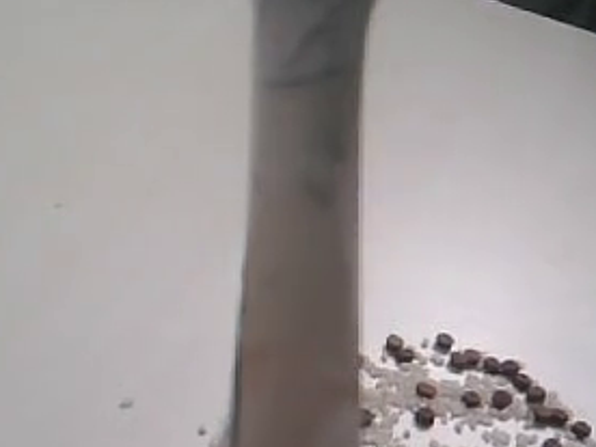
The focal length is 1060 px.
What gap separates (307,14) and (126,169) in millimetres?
418

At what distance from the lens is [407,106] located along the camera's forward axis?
65.2 cm

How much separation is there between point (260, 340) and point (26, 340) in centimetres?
31.0

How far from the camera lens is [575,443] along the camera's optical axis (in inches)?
15.92

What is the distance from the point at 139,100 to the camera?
575 millimetres

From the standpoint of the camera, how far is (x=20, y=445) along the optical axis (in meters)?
0.339

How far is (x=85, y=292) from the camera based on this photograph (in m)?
0.417

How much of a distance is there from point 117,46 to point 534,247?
0.885 ft

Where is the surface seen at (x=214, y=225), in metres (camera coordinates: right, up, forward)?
(-0.038, -0.001, 0.482)

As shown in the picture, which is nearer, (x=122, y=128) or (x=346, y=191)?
(x=346, y=191)

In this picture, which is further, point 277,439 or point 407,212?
point 407,212

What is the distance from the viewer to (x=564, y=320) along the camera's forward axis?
478mm

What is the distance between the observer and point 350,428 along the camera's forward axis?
0.291ft

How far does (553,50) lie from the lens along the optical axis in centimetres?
80.5

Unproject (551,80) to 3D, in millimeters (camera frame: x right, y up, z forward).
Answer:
(175, 98, 748)

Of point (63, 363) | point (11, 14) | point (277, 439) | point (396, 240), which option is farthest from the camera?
point (11, 14)

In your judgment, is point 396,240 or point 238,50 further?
point 238,50

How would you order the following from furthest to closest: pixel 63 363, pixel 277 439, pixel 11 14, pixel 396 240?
1. pixel 11 14
2. pixel 396 240
3. pixel 63 363
4. pixel 277 439

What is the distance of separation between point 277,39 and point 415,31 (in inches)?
27.13

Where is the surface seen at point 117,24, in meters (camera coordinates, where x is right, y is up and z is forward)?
(-0.110, 0.121, 0.658)

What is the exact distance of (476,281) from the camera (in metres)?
0.490

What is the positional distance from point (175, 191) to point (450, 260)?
13.3 cm
